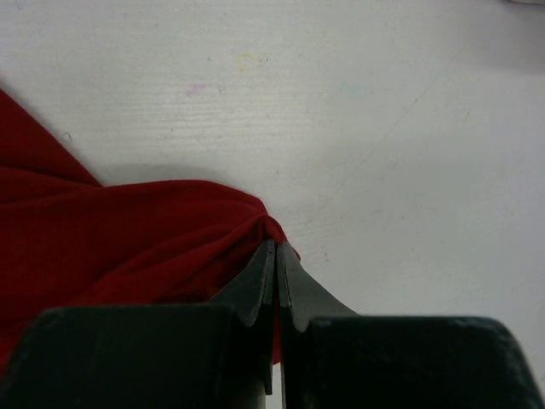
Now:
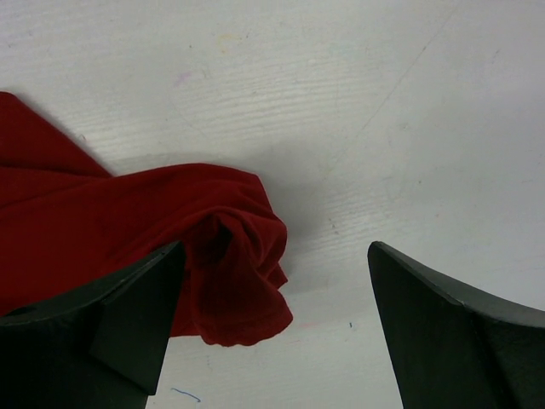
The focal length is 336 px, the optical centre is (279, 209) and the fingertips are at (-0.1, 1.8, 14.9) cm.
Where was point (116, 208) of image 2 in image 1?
[109, 221]
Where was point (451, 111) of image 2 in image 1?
[432, 157]
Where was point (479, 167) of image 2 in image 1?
[448, 209]
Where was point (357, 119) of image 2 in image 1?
[356, 155]
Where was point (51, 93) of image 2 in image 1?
[35, 79]
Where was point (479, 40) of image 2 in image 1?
[457, 101]
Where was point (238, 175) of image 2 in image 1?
[246, 197]
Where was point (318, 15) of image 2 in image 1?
[333, 54]
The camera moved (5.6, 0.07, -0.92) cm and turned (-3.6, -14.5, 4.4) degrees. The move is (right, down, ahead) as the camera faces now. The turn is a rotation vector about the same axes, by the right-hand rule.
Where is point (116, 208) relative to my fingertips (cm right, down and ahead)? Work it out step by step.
In image 1: (109, 221)
Lens distortion: small
Corrected for the turn = (109, 221) rotated by (3.6, 14.5, -4.4) degrees = (206, 208)
Shift in x = 206 − 116 = 90 px
Pixels from centre = 206 − 279 = -73 px
Depth = (focal length × move right − pixels from centre × move ahead) ÷ shift = (336 × 5.6 − (-73) × (-0.92)) ÷ 90 = (1881.6 − 67.16) ÷ 90 = 1814.44 ÷ 90 = 20.2 cm
Right of the camera = (x − centre x) × depth ÷ focal length = (116 − 279) × 20.2 ÷ 336 = -9.8 cm
Down from the camera = (y − centre y) × depth ÷ focal length = (208 − 209) × 20.2 ÷ 336 = -0.1 cm
From the fingertips = (right, down, depth) − fingertips = (-9.8, -0.1, 20.2) − (-0.1, 1.8, 14.9) = (-9.7, -1.9, 5.3) cm
Between the fingers? no
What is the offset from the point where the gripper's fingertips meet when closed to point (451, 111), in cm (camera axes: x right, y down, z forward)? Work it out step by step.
In image 1: (432, 157)
Lens distortion: small
Corrected for the turn = (432, 157) rotated by (3.6, 14.5, -4.4) degrees = (548, 107)
Shift in x = 548 − 451 = 97 px
Pixels from centre = 548 − 279 = 269 px
Depth = (focal length × move right − pixels from centre × move ahead) ÷ shift = (336 × 5.6 − 269 × (-0.92)) ÷ 97 = (1881.6 − (-247.48)) ÷ 97 = 2129.08 ÷ 97 = 21.9 cm
Right of the camera ≈ 11.3 cm
Down from the camera ≈ -6.5 cm
From the fingertips = (right, down, depth) − fingertips = (11.3, -6.5, 21.9) − (-0.1, 1.8, 14.9) = (11.4, -8.3, 7.0) cm
Between the fingers? no
